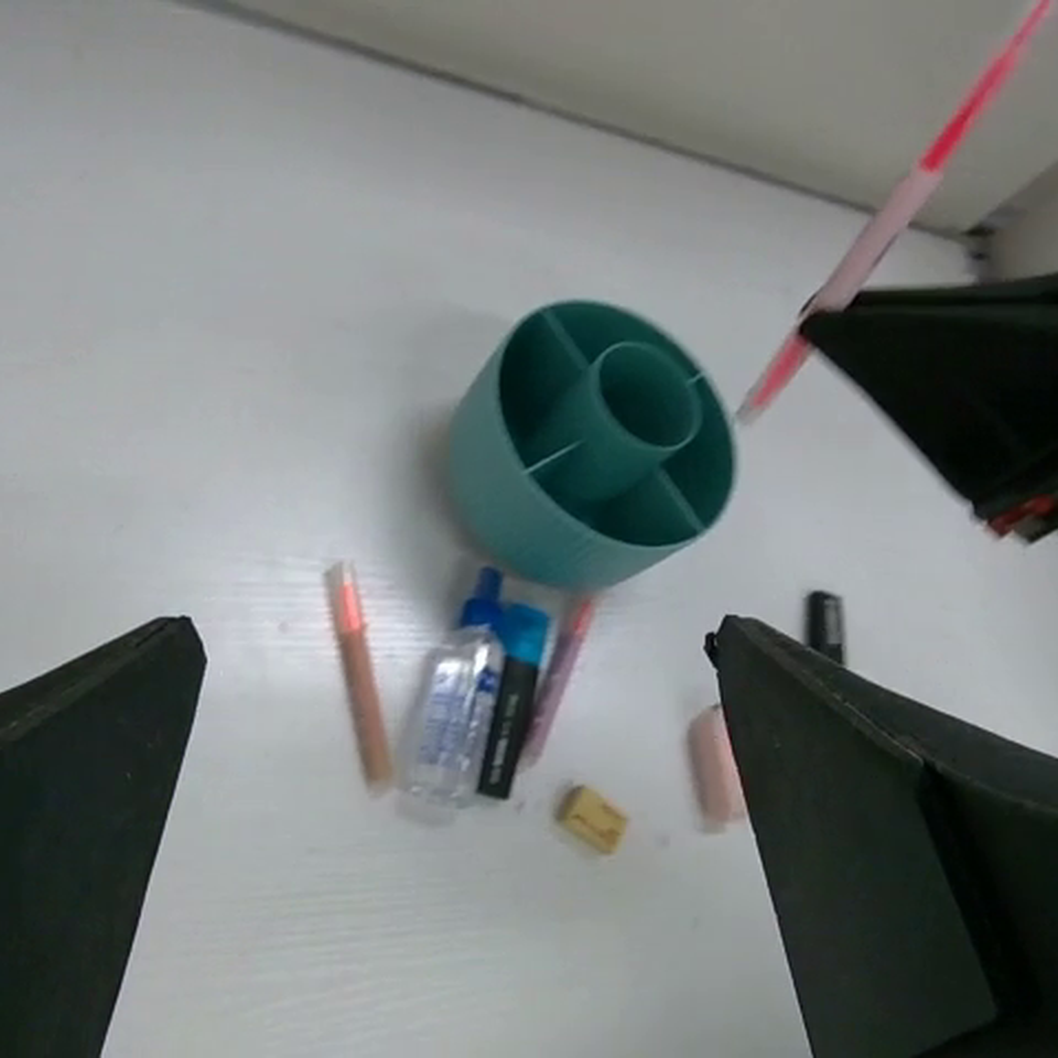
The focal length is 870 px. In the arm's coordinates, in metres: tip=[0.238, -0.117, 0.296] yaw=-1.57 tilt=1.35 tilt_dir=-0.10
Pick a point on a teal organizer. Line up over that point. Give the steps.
Teal organizer: pixel (589, 461)
Going straight down, the gripper lands at: (228, 827)
Gap right in the image: about 0.147 m
Gap up in the image: about 0.175 m
Image right, in the arm's axes = (cos(yaw), sin(yaw)) = (cos(-1.57), sin(-1.57)) = (0.001, -1.000)
Image up, in the arm's axes = (-sin(yaw), cos(yaw)) = (1.000, 0.001)
Move = gap right * image right + gap up * image up = 0.147 * (0.001, -1.000) + 0.175 * (1.000, 0.001) = (0.175, -0.147) m
New position = tip + move = (0.238, -0.117) + (0.175, -0.147) = (0.413, -0.264) m
Distance to move = sqrt(0.175^2 + (-0.147)^2) = 0.229 m
Lined up before moving (within 0.02 m)? 0.229 >= 0.02, so no
